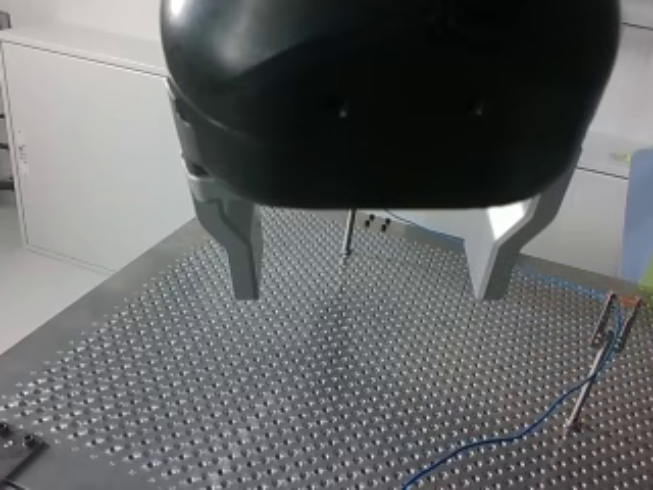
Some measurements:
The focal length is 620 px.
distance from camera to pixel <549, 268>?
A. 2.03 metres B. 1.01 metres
B
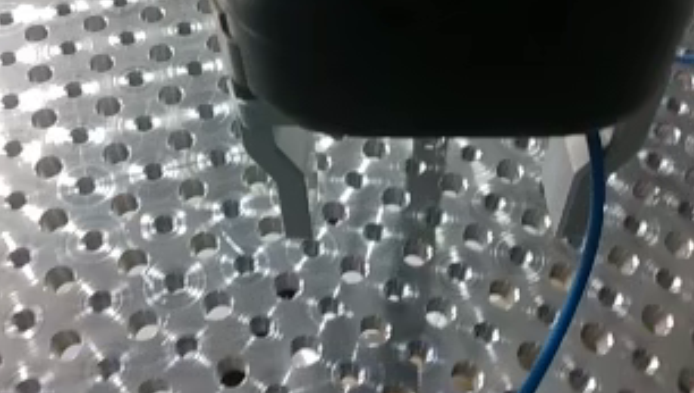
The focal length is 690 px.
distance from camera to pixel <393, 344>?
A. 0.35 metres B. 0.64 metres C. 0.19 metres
C
